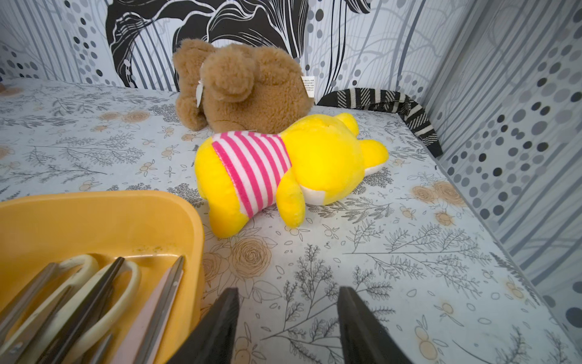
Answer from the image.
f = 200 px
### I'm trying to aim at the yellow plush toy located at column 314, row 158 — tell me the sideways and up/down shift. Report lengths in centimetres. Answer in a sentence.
Move 2.3 cm to the right and 2.1 cm up to align with the yellow plush toy located at column 314, row 158.

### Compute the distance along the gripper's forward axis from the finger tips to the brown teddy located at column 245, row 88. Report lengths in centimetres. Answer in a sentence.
That'd be 18.0 cm.

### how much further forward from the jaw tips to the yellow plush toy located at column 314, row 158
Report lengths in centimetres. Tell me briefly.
The yellow plush toy located at column 314, row 158: 11.7 cm.

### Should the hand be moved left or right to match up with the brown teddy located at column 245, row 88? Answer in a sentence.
I'd say left.

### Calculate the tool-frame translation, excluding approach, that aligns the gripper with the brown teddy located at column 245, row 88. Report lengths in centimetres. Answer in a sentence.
To line the gripper up with the brown teddy located at column 245, row 88 in its own frame, it should move 4.8 cm to the left and 7.3 cm up.

